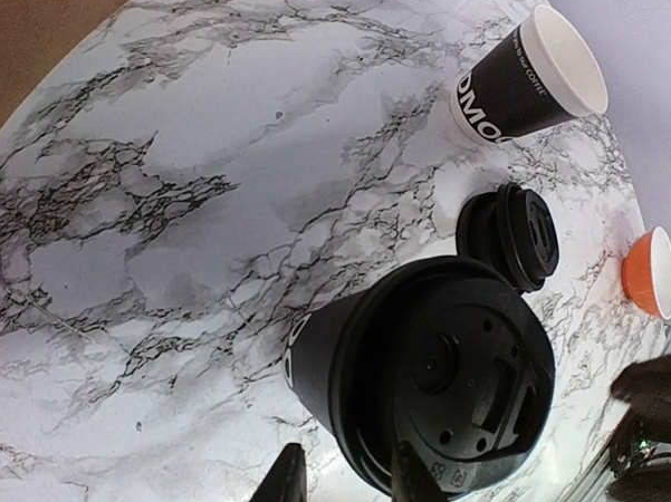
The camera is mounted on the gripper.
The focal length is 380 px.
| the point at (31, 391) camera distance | 0.15 m. |
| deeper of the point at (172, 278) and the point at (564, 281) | The point at (564, 281). |
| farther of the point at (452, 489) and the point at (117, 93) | The point at (117, 93). |
